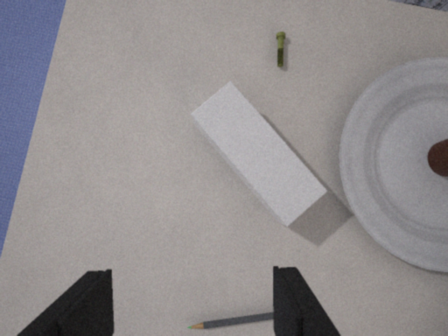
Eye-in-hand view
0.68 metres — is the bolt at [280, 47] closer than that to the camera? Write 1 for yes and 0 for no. 1
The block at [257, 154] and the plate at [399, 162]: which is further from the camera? plate
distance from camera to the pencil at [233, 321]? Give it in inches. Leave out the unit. 13.4
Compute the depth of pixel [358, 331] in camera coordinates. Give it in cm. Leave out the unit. 34.9
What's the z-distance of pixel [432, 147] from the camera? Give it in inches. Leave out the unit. 14.3
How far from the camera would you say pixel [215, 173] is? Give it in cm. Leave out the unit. 36.3
